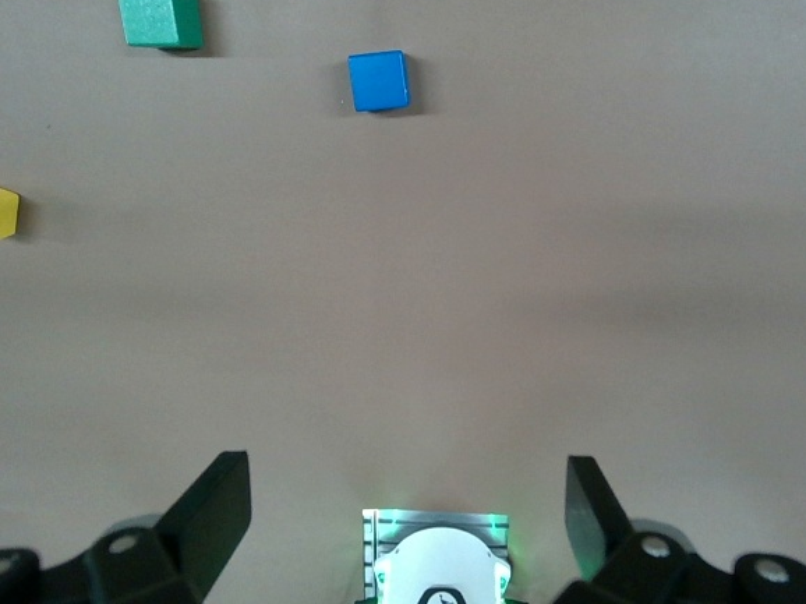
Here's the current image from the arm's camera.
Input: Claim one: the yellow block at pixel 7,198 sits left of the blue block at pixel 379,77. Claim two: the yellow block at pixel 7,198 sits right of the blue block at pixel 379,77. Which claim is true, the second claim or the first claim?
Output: The first claim.
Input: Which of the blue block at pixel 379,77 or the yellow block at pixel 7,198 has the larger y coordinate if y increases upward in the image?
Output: The blue block.
